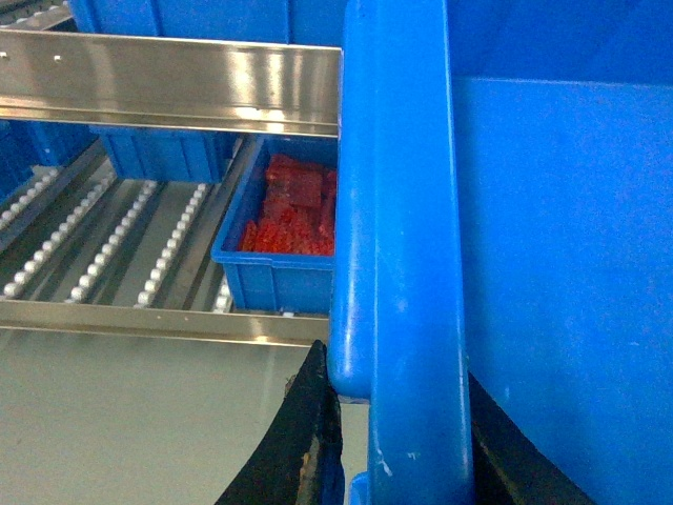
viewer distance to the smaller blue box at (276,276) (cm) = 80.7
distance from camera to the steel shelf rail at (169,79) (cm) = 48.0
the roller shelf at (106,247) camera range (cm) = 100.4
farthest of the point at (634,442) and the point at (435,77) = point at (634,442)
